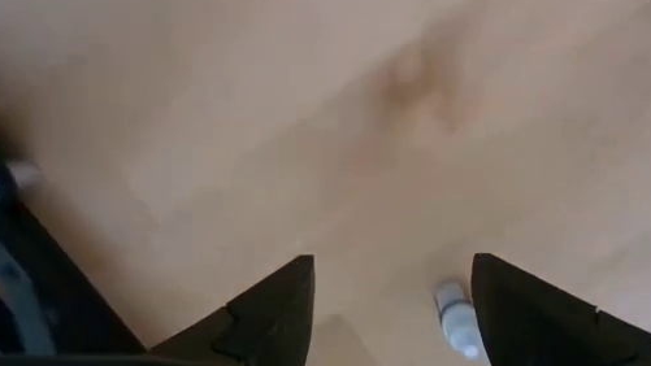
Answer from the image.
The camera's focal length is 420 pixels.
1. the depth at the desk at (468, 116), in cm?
roughly 20 centimetres
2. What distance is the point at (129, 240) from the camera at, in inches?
roughly 9 inches
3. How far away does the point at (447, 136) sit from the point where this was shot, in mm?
roughly 203 millimetres
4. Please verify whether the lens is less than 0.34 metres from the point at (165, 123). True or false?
true
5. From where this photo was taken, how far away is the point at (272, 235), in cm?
roughly 23 centimetres
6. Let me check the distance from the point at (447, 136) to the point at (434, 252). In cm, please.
roughly 6 centimetres
